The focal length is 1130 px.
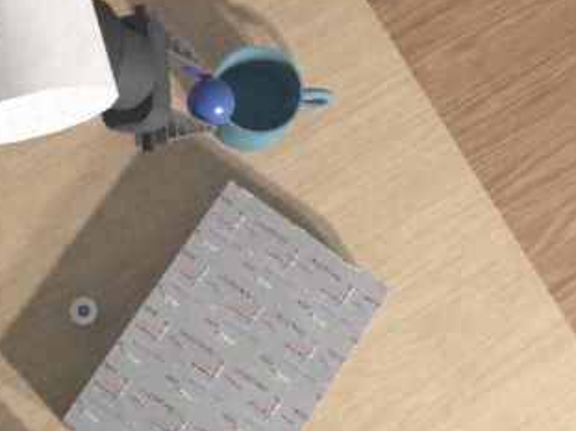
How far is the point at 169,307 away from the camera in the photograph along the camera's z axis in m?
1.057

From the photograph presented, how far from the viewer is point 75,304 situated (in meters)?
1.078

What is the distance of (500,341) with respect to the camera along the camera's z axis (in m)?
1.164

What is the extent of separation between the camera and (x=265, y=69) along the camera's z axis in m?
1.148

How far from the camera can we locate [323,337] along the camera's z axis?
1078 mm

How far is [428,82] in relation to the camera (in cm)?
198.6

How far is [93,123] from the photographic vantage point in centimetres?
112.7

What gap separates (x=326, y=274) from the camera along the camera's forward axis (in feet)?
3.569

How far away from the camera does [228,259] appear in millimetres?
1074
